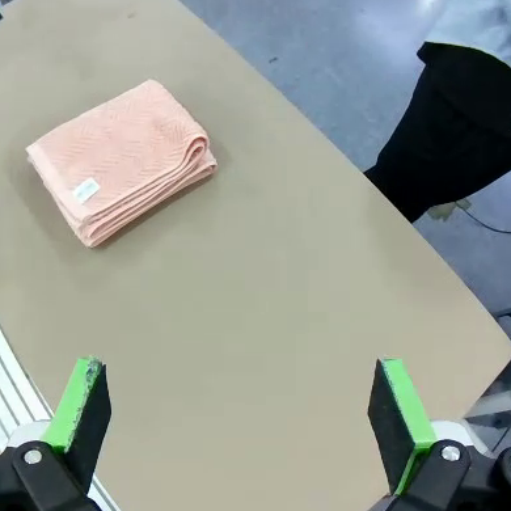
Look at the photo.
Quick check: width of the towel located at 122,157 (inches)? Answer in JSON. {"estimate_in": 9.4}
